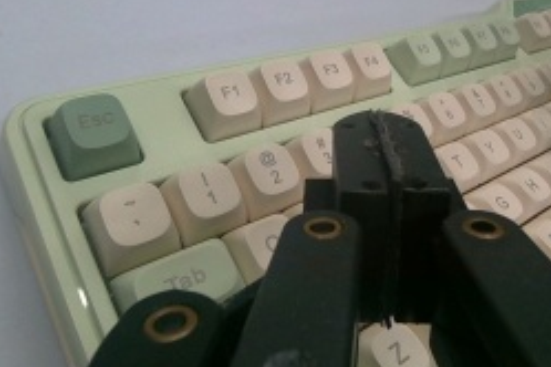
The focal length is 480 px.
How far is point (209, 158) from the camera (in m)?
0.136
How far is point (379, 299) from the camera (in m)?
0.077
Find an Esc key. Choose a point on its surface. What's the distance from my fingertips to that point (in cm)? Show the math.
Where the fingertips would meet: pixel (366, 154), depth ≈ 11.2 cm
Esc key: pixel (91, 133), depth ≈ 11.7 cm
Forward = object depth − fingertip depth = 11.7 − 11.2 = 0.5 cm
Right of the fingertips ≈ -6.6 cm
Down from the fingertips ≈ -0.5 cm
Total distance = √(forward² + right² + down²) = √(0.5² + (-6.6)² + (-0.5)²) = 6.6 cm
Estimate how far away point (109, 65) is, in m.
0.183
